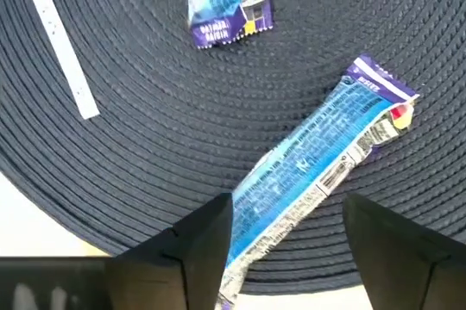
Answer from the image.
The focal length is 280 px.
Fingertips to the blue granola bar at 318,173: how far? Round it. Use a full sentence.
From the fingertips, the distance to the blue granola bar at 318,173 comes to 1 inch.
